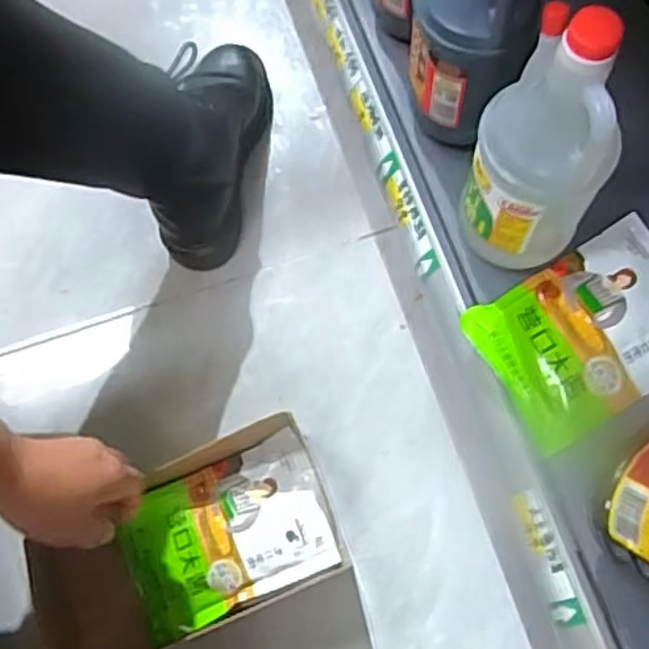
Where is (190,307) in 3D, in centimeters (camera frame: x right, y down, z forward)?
(-13.5, -1.7, 75.2)

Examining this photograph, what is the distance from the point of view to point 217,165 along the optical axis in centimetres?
69.8

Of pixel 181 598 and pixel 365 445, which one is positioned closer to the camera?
pixel 181 598

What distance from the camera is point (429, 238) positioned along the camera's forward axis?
1.935 feet

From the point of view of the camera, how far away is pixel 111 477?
0.50 m

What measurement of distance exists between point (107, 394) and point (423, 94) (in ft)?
1.36

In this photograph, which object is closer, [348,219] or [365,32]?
[365,32]

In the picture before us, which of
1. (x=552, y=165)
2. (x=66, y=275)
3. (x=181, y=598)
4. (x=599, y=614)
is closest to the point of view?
(x=552, y=165)

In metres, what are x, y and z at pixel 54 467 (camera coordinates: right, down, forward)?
(-0.173, 0.092, 0.485)

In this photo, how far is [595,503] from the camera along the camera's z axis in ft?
1.64

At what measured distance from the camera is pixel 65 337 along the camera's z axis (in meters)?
0.75

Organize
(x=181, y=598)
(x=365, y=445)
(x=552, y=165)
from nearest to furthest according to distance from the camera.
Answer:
(x=552, y=165), (x=181, y=598), (x=365, y=445)

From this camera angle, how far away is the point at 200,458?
2.065 ft

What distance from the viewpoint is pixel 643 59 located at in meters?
0.56

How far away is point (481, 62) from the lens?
49.3cm

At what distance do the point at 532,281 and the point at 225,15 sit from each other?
53.6 cm

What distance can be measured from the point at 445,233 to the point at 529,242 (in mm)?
100

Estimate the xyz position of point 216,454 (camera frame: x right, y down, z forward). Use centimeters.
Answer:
(-9.1, 11.0, 63.2)

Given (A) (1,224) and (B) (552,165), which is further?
(A) (1,224)

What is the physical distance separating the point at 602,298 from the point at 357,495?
0.29 metres

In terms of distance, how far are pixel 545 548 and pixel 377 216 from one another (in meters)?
0.38

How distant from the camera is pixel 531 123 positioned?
43.8 centimetres

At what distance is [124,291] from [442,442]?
1.153 feet
